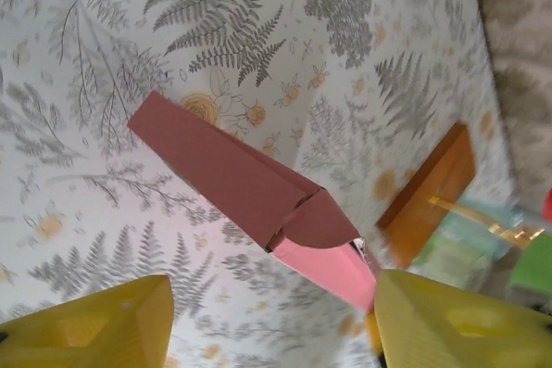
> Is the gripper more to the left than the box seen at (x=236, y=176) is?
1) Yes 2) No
2) No
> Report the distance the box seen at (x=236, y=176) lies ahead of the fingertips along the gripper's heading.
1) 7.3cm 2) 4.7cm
1) 7.3cm
